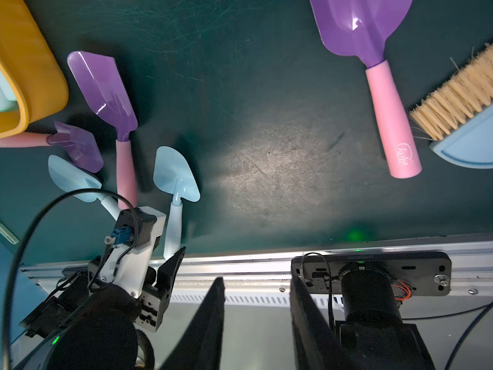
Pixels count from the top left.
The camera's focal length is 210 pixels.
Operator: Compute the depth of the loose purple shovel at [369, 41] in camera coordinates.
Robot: ~17.3cm.
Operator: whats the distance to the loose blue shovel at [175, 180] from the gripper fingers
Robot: ~23.4cm.
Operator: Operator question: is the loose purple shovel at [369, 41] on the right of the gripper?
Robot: Yes.
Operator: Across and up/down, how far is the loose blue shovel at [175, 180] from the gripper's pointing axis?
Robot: Left: 11.2cm, then down: 5.1cm.
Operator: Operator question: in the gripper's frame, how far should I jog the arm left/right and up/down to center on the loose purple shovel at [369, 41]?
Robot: Right: 9.6cm, then up: 10.3cm.
